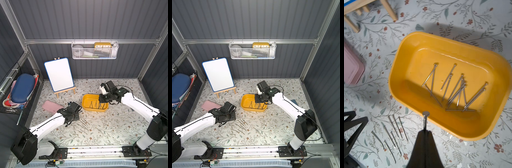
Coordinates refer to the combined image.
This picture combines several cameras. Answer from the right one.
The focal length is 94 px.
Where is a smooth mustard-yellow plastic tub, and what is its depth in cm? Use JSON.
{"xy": [496, 81], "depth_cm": 21.1}
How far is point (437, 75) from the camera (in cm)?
26.7
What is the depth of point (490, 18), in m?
0.232
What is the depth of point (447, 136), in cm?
25.6
